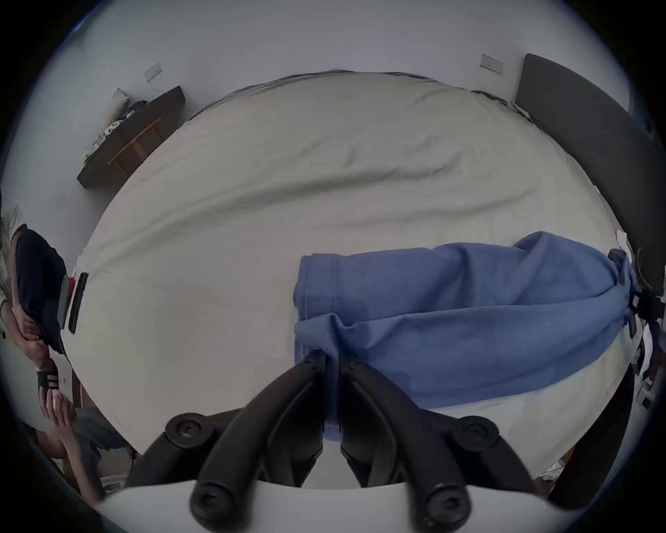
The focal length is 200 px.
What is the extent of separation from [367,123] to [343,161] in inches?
6.14

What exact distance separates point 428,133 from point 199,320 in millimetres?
438

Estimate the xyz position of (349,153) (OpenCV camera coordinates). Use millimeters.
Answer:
(22, -159, 247)

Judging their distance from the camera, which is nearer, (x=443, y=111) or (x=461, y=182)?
(x=461, y=182)

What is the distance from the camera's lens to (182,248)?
19.3 centimetres

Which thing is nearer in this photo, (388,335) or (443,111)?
(388,335)

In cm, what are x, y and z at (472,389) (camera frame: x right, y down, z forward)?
(9.3, 8.2, 9.4)

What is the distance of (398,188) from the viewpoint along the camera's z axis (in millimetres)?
203

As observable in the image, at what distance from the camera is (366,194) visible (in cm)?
20.1

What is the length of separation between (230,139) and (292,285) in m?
0.39

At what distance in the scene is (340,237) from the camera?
0.18 meters

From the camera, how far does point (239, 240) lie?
7.34 inches

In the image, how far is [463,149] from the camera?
9.95 inches

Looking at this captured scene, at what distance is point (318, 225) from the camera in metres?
0.18

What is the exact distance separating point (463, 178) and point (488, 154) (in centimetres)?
14.8

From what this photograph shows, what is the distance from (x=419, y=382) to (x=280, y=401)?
0.281 ft

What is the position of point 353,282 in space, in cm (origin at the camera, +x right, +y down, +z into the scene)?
(1.2, 1.0, 12.0)

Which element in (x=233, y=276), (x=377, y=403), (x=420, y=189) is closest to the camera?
(x=377, y=403)

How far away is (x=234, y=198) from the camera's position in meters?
0.22

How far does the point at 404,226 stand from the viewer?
0.18 m

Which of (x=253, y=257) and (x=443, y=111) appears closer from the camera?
(x=253, y=257)

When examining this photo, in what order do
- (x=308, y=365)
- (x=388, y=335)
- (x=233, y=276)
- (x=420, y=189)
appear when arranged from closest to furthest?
1. (x=308, y=365)
2. (x=388, y=335)
3. (x=233, y=276)
4. (x=420, y=189)

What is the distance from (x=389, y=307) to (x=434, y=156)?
25.3 centimetres
